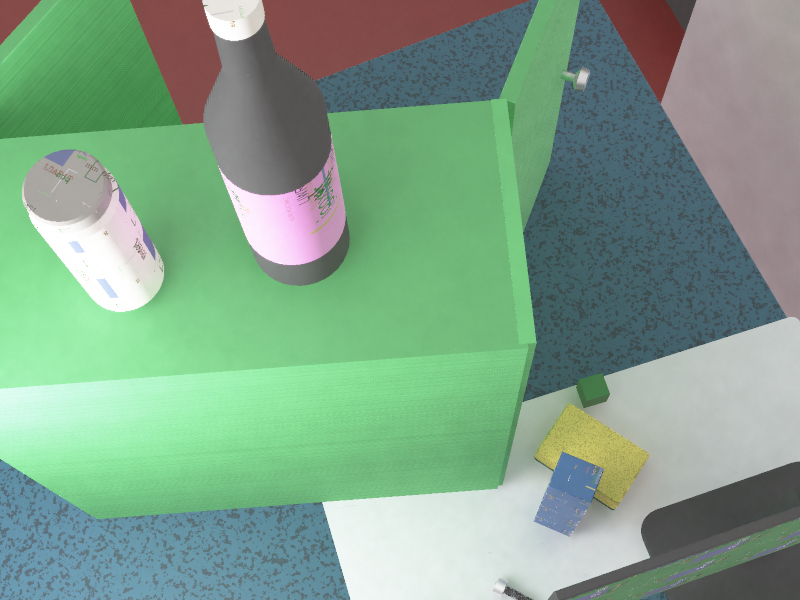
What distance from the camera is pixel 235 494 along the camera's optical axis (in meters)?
1.201

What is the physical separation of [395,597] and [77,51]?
0.670 metres

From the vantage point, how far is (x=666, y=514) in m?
1.241

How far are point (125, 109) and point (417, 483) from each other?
0.507 metres

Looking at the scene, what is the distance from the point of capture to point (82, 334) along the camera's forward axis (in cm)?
82.6

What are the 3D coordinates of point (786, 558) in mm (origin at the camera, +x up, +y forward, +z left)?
(-287, 1218, -430)

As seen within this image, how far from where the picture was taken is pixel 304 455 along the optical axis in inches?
41.78

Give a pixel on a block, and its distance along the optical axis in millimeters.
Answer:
[592,390], 1275 millimeters

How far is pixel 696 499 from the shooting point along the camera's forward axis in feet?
4.087

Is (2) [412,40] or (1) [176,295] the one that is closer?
(1) [176,295]

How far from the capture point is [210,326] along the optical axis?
2.705 feet

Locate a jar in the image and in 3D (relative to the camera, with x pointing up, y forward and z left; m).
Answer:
(93,229), at (0.046, 0.709, 0.198)

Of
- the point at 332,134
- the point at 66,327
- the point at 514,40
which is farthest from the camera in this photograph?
the point at 514,40

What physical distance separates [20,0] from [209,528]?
5.366 feet

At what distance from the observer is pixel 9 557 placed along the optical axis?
1.260m

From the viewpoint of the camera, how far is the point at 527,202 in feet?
4.270

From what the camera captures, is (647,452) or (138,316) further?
(647,452)

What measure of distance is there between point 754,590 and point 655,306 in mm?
350

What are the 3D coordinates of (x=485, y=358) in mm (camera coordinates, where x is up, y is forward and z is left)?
(-44, 824, -64)
